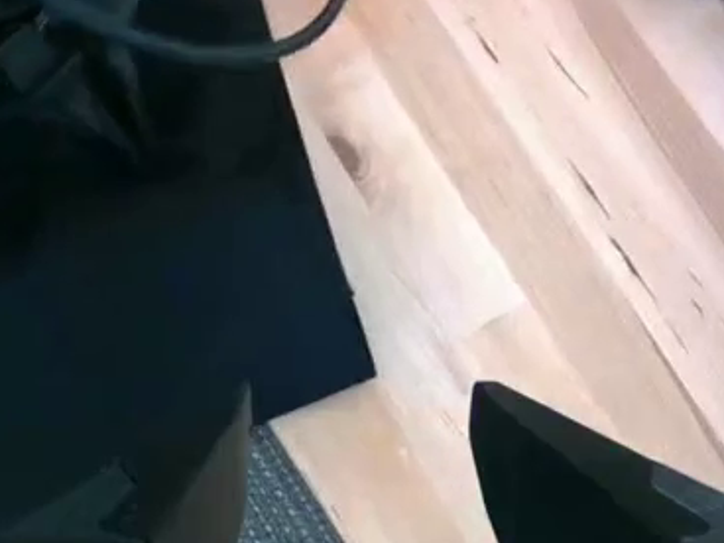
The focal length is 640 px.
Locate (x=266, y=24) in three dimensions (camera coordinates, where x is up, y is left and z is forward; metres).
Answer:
(0.133, 0.052, 0.345)

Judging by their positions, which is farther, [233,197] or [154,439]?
[233,197]

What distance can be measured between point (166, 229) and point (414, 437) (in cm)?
16.0

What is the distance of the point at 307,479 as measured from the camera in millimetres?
299

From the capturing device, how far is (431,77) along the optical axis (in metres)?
0.348

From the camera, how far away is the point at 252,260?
31.7cm

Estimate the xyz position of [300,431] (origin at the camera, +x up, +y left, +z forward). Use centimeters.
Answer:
(-7.7, 3.0, 30.3)

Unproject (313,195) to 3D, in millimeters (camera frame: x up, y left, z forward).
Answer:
(38, 25, 327)

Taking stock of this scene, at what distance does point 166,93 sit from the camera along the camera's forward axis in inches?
13.01

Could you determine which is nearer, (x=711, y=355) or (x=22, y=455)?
(x=22, y=455)

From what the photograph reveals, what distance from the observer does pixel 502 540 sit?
0.094 metres

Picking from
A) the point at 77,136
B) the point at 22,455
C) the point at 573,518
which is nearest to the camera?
the point at 573,518

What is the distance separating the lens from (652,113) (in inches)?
13.93

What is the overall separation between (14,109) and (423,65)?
0.678ft

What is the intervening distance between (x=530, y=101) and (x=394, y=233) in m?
0.102

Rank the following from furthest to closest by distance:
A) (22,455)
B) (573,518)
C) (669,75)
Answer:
(669,75)
(22,455)
(573,518)

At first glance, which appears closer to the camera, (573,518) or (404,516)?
(573,518)

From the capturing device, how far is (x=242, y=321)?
12.21 inches

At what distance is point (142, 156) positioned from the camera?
1.059 ft

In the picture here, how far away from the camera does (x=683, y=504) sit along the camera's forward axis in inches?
2.64

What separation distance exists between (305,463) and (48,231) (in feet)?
0.569

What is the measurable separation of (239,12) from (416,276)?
171mm

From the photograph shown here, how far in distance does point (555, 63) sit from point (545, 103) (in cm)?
2.4
